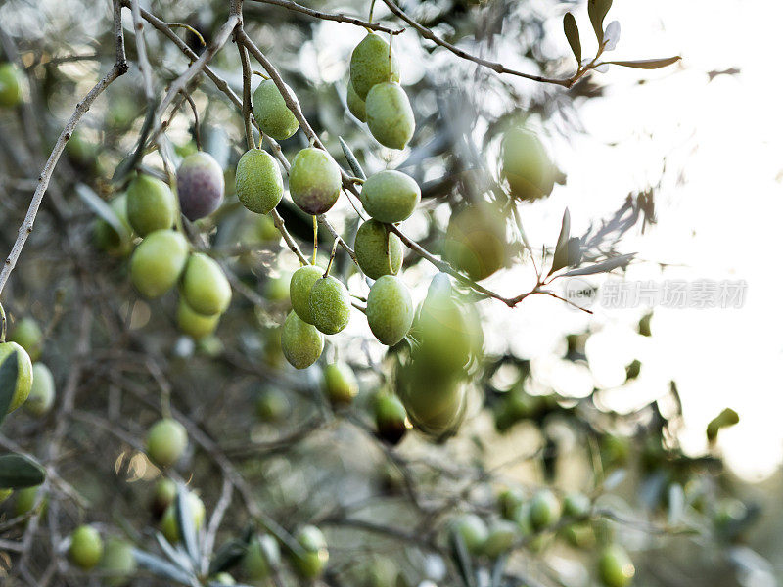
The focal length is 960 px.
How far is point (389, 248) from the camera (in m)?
0.246
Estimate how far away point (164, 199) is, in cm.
32.5
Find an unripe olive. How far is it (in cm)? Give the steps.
Pixel: (477, 241)
Edges: (474, 280), (480, 203)
Size in pixels = √((480 - 474)² + (280 - 203)²) = 77 px
Real size ≈ 2.2 cm
Depth = focal length × real size / size in pixels = 960 × 2.2 / 77 = 27.4 cm
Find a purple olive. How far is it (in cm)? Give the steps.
Pixel: (200, 185)
Edges: (197, 219), (202, 151)
Size in pixels = √((202 - 197)² + (219 - 151)²) = 68 px
Real size ≈ 2.1 cm
Depth = focal length × real size / size in pixels = 960 × 2.1 / 68 = 29.6 cm
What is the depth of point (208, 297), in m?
0.346
